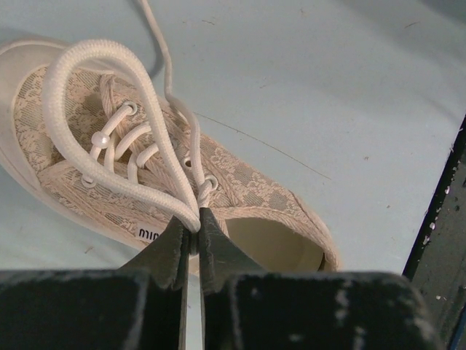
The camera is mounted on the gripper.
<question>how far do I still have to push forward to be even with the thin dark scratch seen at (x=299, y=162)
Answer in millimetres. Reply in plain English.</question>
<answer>Close to 83 mm.</answer>
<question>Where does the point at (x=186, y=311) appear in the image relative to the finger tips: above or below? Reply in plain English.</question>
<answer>The point at (x=186, y=311) appears below the finger tips in the image.</answer>
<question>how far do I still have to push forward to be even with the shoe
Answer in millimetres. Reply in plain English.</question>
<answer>Close to 37 mm.</answer>
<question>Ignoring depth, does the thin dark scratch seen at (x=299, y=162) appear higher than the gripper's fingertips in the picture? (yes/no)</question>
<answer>Yes.</answer>
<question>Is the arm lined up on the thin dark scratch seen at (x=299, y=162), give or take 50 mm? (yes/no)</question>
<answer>no</answer>
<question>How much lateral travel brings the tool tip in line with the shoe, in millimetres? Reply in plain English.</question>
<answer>Looks like 50 mm left.</answer>
